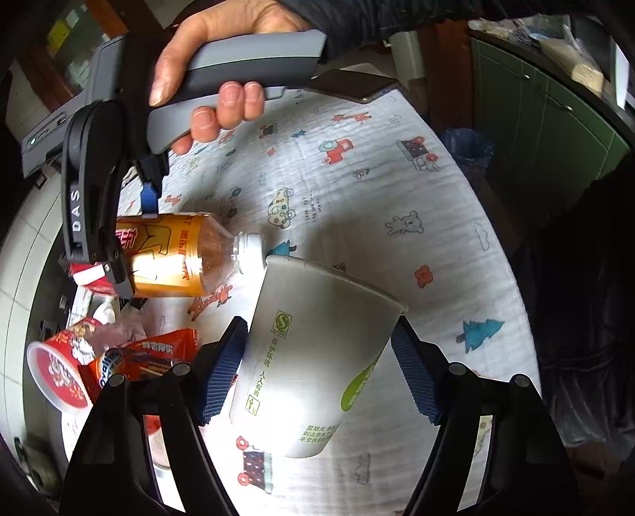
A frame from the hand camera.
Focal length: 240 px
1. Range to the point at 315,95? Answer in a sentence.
From where the picture was taken, the point at 315,95 is about 32.8 centimetres away.
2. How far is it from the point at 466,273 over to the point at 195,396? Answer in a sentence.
In the real scene, the point at 466,273 and the point at 195,396 are separated by 15.4 centimetres, point to point.
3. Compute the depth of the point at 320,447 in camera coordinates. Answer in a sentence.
The point at 320,447 lies at roughly 9.1 centimetres from the camera.
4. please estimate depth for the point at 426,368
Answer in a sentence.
The z-distance from the camera to the point at 426,368 is 7.4 centimetres.
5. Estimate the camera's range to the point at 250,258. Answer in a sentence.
In this image, the depth of the point at 250,258 is roughly 17.1 centimetres.
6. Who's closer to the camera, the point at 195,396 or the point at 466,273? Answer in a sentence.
From the camera's viewpoint, the closer of the point at 195,396 and the point at 466,273 is the point at 195,396.
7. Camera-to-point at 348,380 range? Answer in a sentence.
The point at 348,380 appears at a camera distance of 8.7 centimetres.
